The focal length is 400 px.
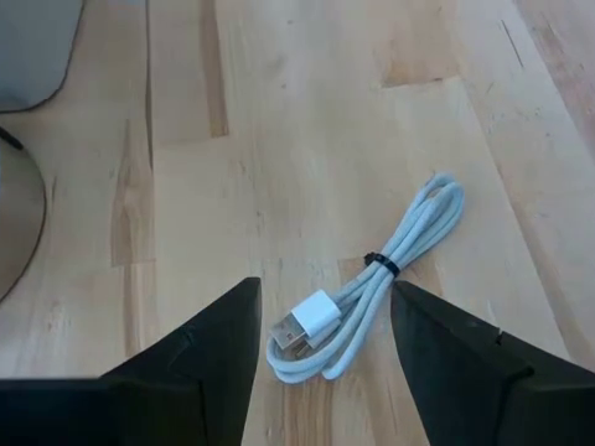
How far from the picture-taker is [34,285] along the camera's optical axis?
19.6cm

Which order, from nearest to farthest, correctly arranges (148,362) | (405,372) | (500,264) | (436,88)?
(148,362) → (405,372) → (500,264) → (436,88)

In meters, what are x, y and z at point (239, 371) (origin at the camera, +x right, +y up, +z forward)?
(-0.012, -0.031, 0.082)

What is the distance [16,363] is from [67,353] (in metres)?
0.03

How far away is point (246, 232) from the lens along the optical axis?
19.9cm

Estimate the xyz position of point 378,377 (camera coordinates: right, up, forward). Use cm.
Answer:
(3.5, -6.6, 17.2)

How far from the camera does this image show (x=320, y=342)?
175mm

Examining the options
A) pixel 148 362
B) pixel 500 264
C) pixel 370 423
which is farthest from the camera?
pixel 500 264

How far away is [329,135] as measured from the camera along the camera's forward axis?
21.7cm

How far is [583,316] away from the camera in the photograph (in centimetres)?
17.5

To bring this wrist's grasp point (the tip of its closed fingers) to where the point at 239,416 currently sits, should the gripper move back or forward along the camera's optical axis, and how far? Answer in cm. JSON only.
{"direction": "back", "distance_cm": 2.5}

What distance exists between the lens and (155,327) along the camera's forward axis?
18.5 centimetres

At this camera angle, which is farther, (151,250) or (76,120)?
(76,120)

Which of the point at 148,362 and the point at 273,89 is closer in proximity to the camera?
the point at 148,362

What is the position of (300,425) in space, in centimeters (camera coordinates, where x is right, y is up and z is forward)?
(0.1, -8.5, 16.7)

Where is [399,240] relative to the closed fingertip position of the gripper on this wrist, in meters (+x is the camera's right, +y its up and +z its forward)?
(0.039, 0.012, 0.076)

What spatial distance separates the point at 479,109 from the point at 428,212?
0.244 ft

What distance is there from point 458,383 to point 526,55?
0.22 meters

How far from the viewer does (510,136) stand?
0.21 meters

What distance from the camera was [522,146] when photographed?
0.679ft

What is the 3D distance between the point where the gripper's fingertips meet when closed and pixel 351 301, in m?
0.07

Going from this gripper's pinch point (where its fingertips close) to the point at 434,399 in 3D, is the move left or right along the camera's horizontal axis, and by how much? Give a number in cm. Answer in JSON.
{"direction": "right", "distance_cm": 2.0}

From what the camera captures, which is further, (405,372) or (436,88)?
(436,88)

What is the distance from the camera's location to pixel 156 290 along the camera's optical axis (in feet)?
0.63

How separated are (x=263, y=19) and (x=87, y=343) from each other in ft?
0.69

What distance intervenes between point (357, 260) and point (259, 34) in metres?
0.15

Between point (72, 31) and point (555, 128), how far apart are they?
28.3 centimetres
